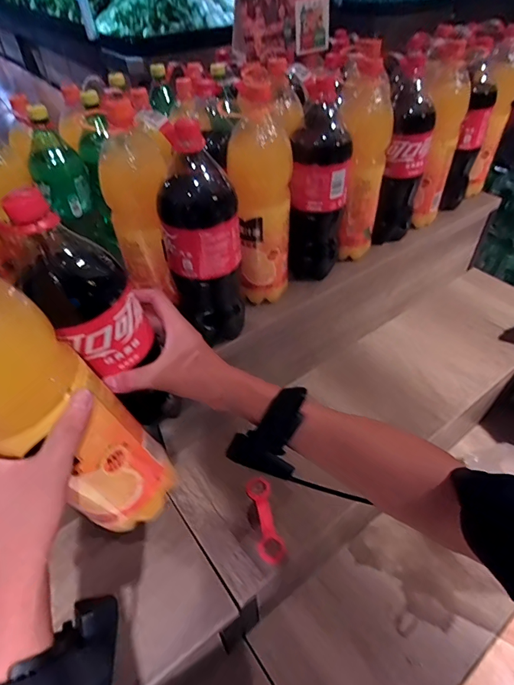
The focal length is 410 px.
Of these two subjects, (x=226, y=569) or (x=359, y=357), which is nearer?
(x=226, y=569)

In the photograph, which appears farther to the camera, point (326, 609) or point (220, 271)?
point (326, 609)

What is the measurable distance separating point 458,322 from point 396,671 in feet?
2.37

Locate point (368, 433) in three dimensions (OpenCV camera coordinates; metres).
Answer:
(0.113, 0.092, 0.419)

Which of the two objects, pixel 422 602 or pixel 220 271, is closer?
pixel 220 271

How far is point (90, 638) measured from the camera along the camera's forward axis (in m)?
0.30

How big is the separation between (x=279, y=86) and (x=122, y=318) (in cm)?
51.5

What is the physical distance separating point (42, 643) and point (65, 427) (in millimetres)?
142

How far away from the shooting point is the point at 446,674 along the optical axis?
689 mm

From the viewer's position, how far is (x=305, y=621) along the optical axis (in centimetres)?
73.2

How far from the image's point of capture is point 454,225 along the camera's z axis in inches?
39.57

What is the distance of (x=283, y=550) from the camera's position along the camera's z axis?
0.64 metres

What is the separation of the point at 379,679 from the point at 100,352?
2.347ft

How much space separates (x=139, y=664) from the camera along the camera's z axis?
1.796ft

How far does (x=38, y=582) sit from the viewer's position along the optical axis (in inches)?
11.31

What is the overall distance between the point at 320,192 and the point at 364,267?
24.7 centimetres

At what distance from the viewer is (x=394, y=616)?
2.454 ft

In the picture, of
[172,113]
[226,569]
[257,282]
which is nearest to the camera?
[226,569]

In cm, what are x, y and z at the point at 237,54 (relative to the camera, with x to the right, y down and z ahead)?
(-4.3, -64.0, 92.0)

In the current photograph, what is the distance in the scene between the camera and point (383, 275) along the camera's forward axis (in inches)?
36.29

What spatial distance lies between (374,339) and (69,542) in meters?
0.71

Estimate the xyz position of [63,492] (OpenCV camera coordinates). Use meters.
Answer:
(-0.141, 0.110, 0.302)

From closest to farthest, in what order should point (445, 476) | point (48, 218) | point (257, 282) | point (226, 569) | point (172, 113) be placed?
point (48, 218)
point (445, 476)
point (226, 569)
point (257, 282)
point (172, 113)
